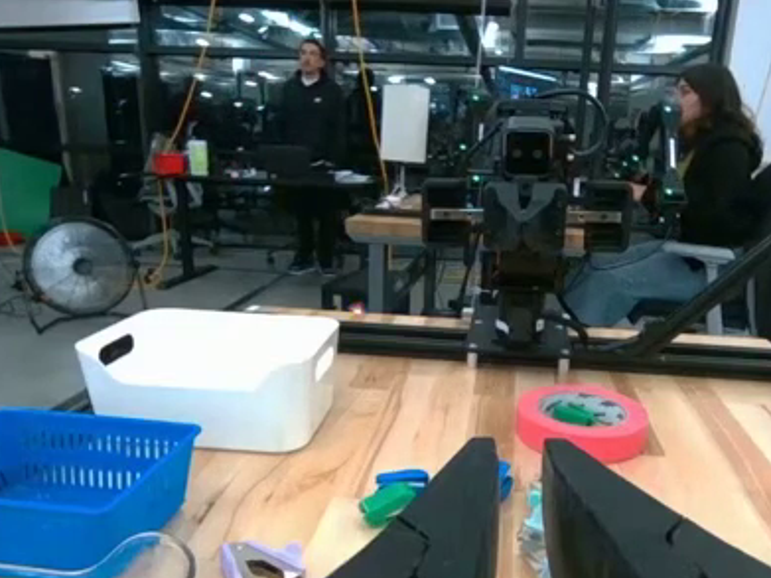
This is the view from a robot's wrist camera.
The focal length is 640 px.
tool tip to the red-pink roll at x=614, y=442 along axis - 37.8cm
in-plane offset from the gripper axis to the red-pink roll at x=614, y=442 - right: 11.4cm and down: 19.6cm
